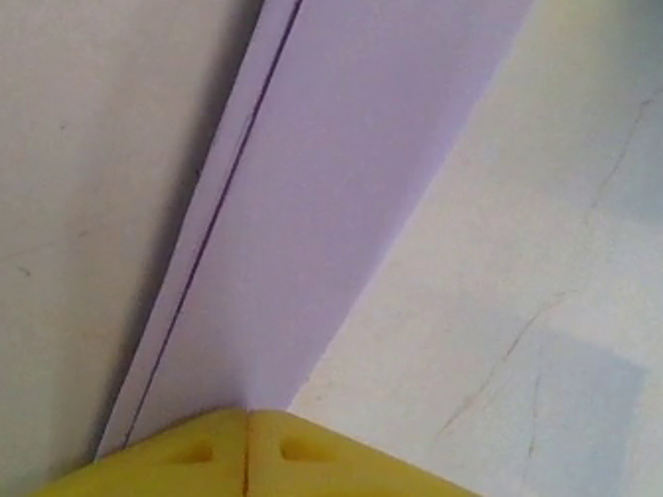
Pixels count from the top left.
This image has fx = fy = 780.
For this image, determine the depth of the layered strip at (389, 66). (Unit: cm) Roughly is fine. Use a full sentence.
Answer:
Judging by eye, the layered strip at (389, 66) is 10 cm from the camera.
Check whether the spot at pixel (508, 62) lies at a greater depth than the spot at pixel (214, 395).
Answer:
Yes
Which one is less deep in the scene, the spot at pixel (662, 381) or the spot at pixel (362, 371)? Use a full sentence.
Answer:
Between the spot at pixel (362, 371) and the spot at pixel (662, 381), the nearer to the camera turns out to be the spot at pixel (362, 371).
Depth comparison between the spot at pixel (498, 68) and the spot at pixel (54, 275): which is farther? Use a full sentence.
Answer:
Of the spot at pixel (498, 68) and the spot at pixel (54, 275), the camera is farther from the spot at pixel (498, 68).
